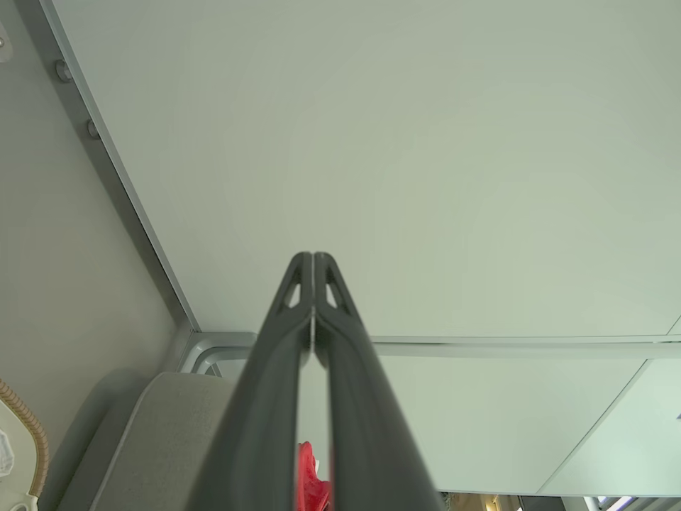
A string stretched from the surface at <529, 443> to the surface at <264, 187> would measure 118.0cm.
The z-distance from the camera to the surface at <264, 187> is 62.7cm.
The distance between the lens and the surface at <266, 172> is 60.8cm.
Of the surface at <181, 449> and the surface at <529, 443>, the more remote from the camera is the surface at <529, 443>.
